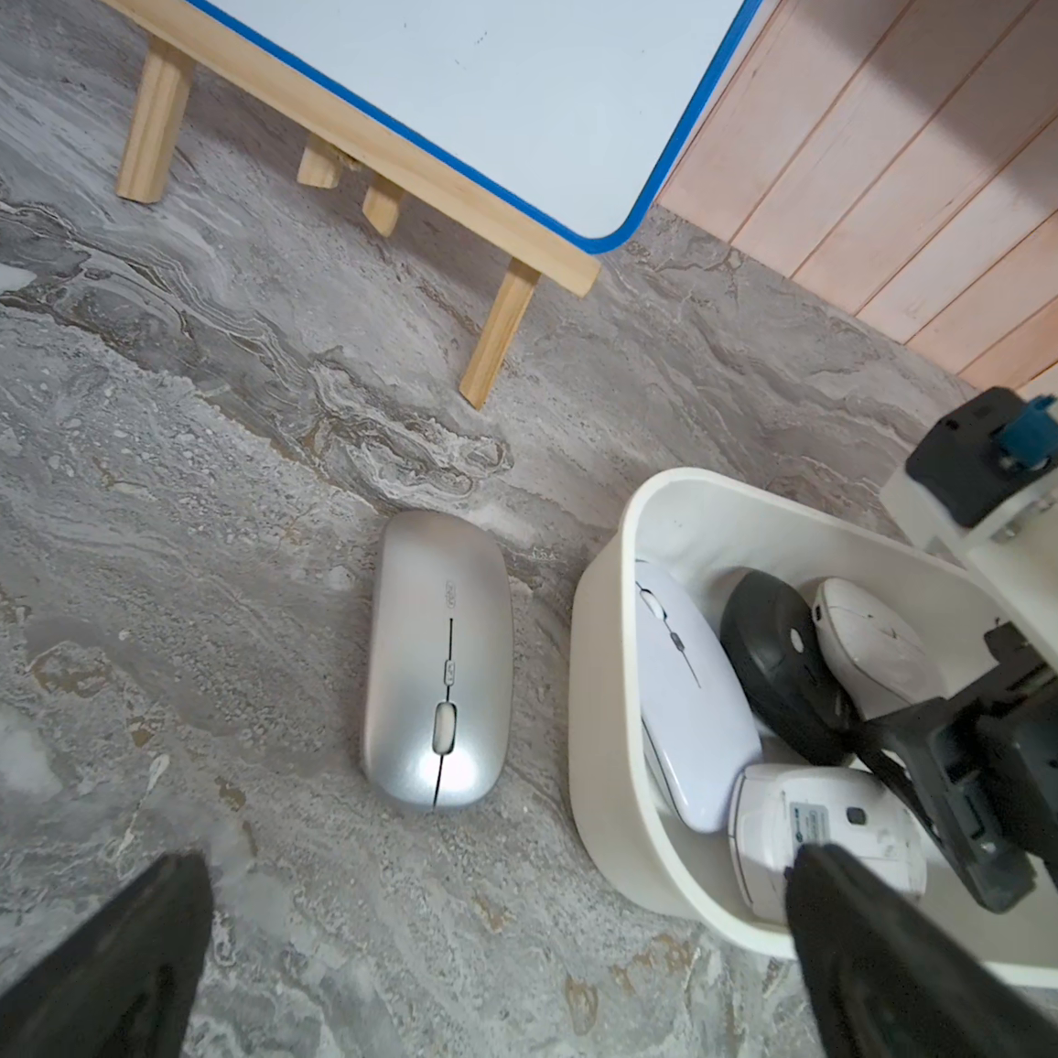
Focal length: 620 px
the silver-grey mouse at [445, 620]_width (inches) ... 2.1
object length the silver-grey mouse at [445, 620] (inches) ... 4.1
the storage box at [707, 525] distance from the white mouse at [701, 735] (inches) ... 3.4
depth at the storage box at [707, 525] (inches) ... 11.1
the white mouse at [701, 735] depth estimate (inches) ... 9.8
